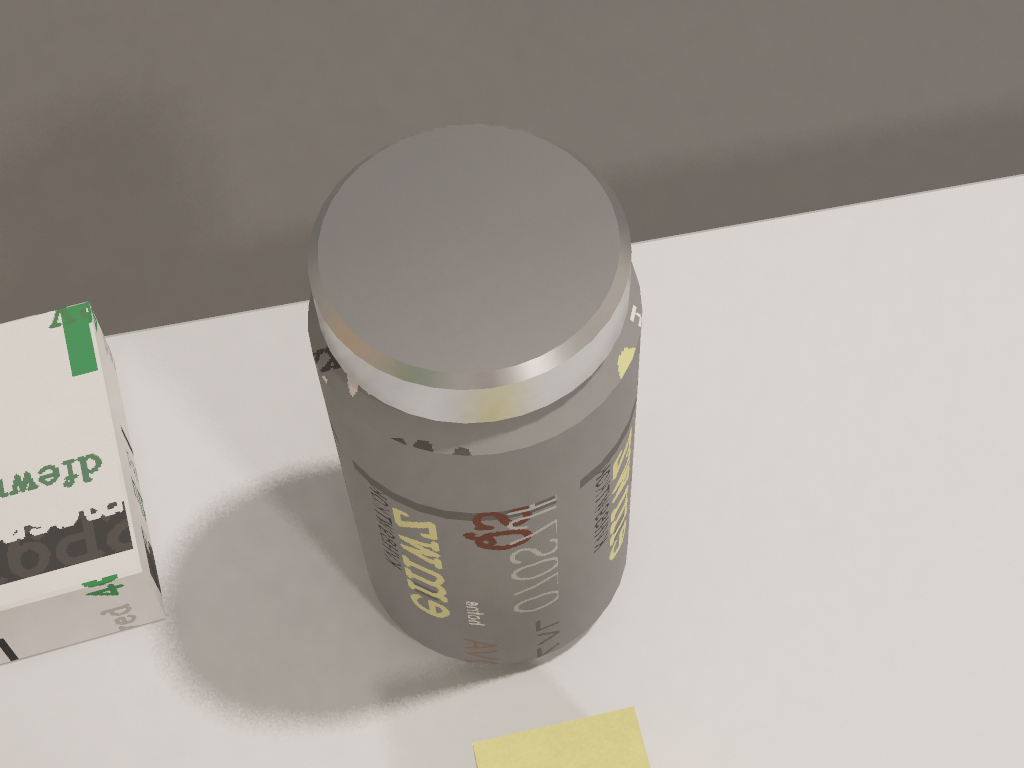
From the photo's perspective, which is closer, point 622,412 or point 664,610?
point 622,412

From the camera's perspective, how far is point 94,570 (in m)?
0.364

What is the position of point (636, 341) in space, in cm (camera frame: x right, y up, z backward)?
(2.2, 0.8, -29.9)

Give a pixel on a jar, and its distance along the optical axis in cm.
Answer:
[481, 384], 27.4 cm

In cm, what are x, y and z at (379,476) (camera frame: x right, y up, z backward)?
(-2.4, -1.7, -30.9)

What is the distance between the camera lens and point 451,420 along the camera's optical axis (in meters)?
0.284

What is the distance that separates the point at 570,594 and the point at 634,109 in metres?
0.242

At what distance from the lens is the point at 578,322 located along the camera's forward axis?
0.278 meters

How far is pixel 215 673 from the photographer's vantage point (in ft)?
1.245

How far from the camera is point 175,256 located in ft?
1.874

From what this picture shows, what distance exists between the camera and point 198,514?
400mm

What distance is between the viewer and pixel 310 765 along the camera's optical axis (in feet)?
1.207

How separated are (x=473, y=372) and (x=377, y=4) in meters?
0.243

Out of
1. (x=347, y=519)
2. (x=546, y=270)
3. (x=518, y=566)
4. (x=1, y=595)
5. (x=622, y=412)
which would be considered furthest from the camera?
(x=347, y=519)

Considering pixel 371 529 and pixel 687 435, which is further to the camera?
pixel 687 435

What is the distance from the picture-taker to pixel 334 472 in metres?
0.405

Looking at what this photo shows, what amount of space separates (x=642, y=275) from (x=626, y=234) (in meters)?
0.143
